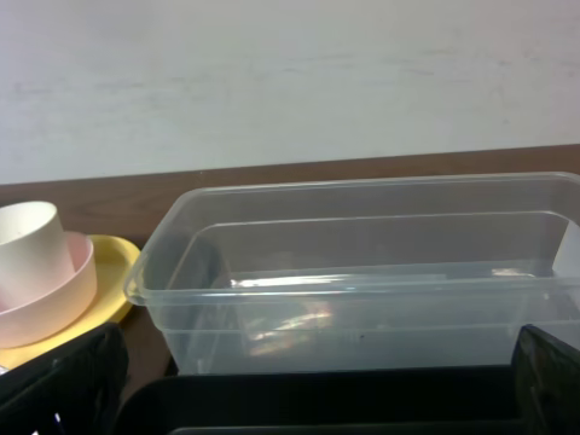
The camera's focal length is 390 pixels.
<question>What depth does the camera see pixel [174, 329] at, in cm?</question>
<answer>24.0 centimetres.</answer>
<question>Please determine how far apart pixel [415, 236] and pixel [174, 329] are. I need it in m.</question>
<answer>0.213 metres.</answer>
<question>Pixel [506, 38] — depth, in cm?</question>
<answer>53.6 centimetres.</answer>
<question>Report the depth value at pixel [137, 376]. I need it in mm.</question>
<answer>298 millimetres.</answer>
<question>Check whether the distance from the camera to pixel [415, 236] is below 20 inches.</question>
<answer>Yes.</answer>
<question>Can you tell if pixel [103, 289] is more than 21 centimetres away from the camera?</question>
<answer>Yes.</answer>
